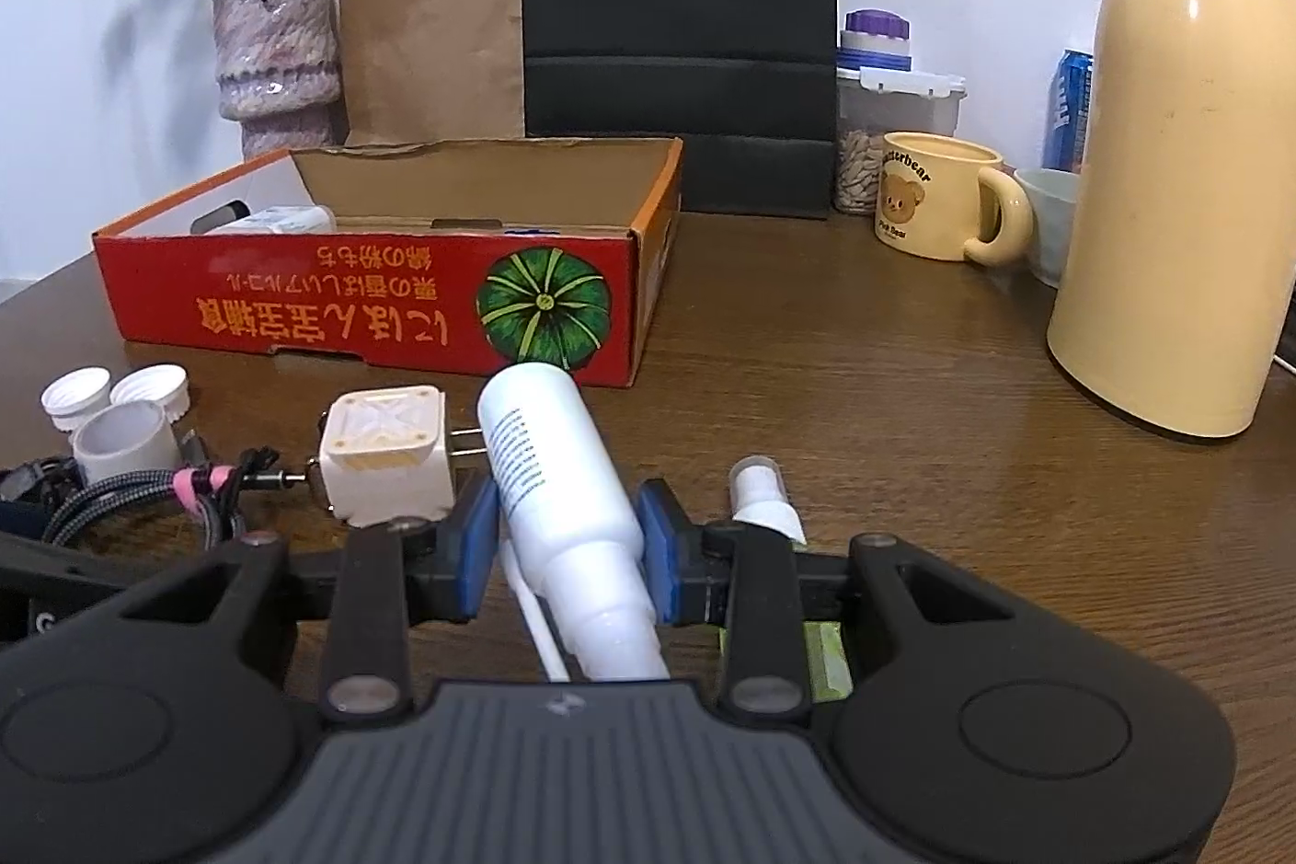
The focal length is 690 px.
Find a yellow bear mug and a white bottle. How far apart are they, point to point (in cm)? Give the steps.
Yellow bear mug: at (946, 197), depth: about 42.0 cm
White bottle: at (568, 512), depth: about 12.8 cm
Gap across the image: about 29.4 cm
Depth gap = 42.0 - 12.8 = 29.2 cm
Distance = sqrt(gap across the image^2 + depth gap^2) = sqrt(29.4^2 + 29.2^2) = 41.4 cm
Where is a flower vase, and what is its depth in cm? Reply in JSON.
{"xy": [278, 73], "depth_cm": 59.2}
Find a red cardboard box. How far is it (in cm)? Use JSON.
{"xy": [466, 255], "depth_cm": 28.9}
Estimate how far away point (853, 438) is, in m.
0.26
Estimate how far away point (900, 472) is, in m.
0.24
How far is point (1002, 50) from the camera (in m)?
0.53
